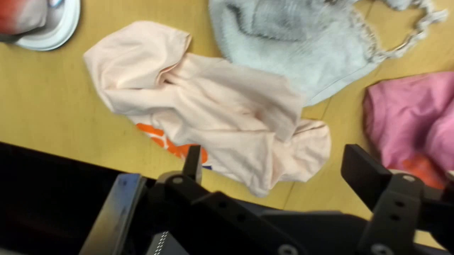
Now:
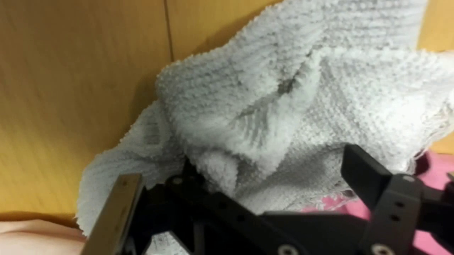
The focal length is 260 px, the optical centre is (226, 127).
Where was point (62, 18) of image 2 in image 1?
out of view
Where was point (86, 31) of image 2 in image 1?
out of view
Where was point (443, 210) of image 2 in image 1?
on the gripper
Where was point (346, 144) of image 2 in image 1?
moved
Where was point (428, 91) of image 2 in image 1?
out of view
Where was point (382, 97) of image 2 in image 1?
out of view
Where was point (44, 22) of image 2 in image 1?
out of view
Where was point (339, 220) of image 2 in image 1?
on the gripper
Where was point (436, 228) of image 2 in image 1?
on the gripper
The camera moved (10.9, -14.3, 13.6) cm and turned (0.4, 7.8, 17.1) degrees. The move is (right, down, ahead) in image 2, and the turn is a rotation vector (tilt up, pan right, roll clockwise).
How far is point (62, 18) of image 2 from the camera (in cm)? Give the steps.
Same point in image 1: out of view, so can't triangulate
Depth by eye ≈ 14.0 cm
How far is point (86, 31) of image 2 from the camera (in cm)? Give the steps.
Same point in image 1: out of view, so can't triangulate
Depth by eye ≈ 14.4 cm
